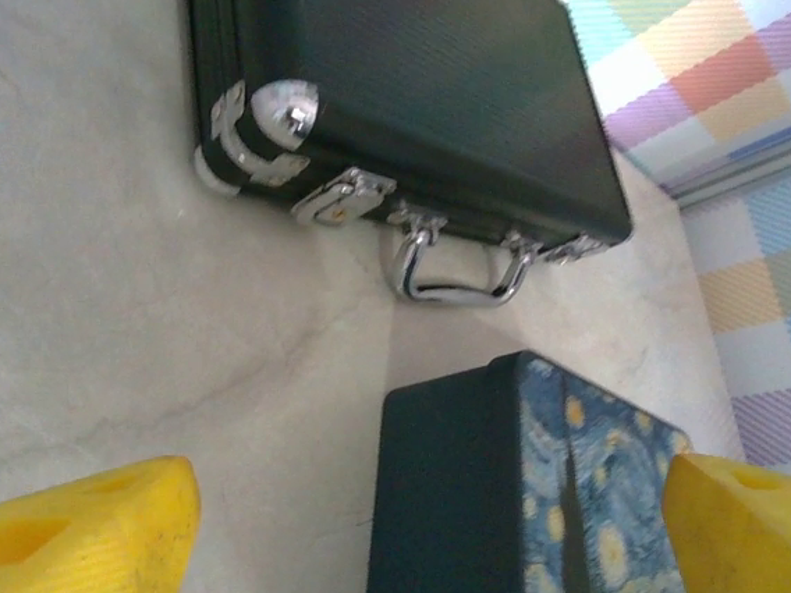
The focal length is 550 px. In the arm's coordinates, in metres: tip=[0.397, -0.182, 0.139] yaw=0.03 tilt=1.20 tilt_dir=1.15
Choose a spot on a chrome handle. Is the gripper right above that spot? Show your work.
Chrome handle: at (422, 226)
Where the gripper would land: (133, 537)
Gap right in the picture ≈ 0.083 m
Gap up in the picture ≈ 0.138 m
Picture right, in the arm's axes = (cos(yaw), sin(yaw)) = (cos(0.03), sin(0.03)) = (1.000, 0.030)
Picture up, in the arm's axes = (-sin(yaw), cos(yaw)) = (-0.030, 1.000)
Move = gap right × picture right + gap up × picture up = 0.083 × (1.000, 0.030) + 0.138 × (-0.030, 1.000) = (0.079, 0.140) m
New position = tip + move = (0.397, -0.182) + (0.079, 0.140) = (0.476, -0.042) m
Length of the move = √(0.079² + 0.140²) = 0.161 m
Lined up (within 0.02 m)? 0.161 ≥ 0.02, so no
